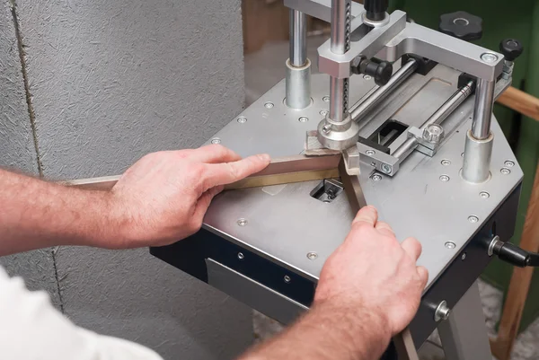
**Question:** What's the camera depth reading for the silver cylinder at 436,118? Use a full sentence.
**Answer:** The distance between the lens and the silver cylinder at 436,118 is 1.47 metres.

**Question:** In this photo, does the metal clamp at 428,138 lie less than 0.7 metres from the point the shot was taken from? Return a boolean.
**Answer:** False

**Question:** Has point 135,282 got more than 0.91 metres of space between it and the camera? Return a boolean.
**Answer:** True

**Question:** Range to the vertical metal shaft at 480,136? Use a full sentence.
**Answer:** The z-distance from the camera to the vertical metal shaft at 480,136 is 1.39 metres.

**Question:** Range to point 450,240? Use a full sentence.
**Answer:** Point 450,240 has a depth from the camera of 1.35 metres.

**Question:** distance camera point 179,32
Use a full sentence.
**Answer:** In camera coordinates, point 179,32 has a depth of 1.68 metres.

